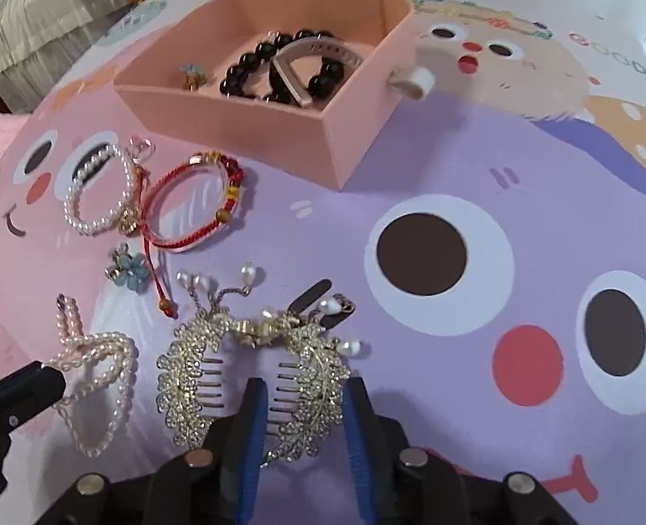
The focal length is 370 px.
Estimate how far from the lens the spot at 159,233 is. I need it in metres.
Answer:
0.186 m, roughly.
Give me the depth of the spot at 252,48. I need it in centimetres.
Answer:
Estimated at 25.1 cm.
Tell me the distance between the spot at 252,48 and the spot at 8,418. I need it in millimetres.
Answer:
It comes to 293 mm.
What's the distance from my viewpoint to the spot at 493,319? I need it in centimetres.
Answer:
It's about 13.7 cm away.
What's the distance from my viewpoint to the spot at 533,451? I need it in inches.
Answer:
The spot at 533,451 sits about 4.4 in away.
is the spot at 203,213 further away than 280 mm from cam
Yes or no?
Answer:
No.
